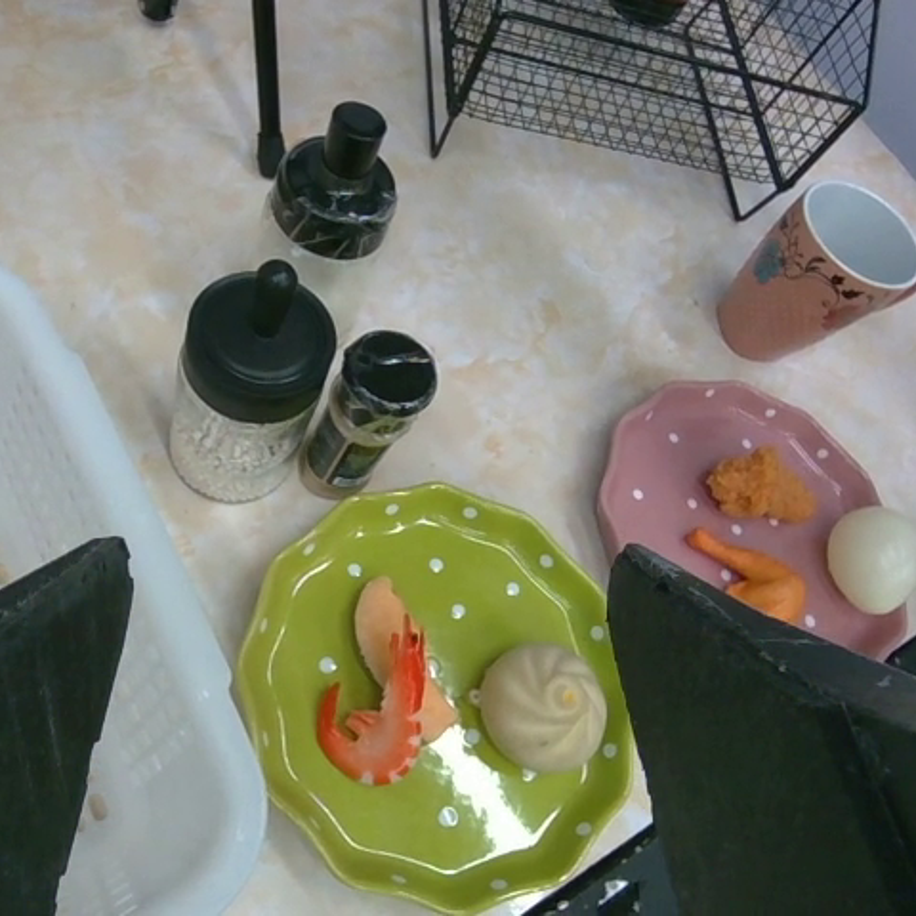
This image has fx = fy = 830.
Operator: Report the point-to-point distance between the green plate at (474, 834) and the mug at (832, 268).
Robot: About 36.6 centimeters, straight-line.
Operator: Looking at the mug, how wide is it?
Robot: Looks like 7.7 centimeters.
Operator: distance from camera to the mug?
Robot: 46.5 centimeters or so.
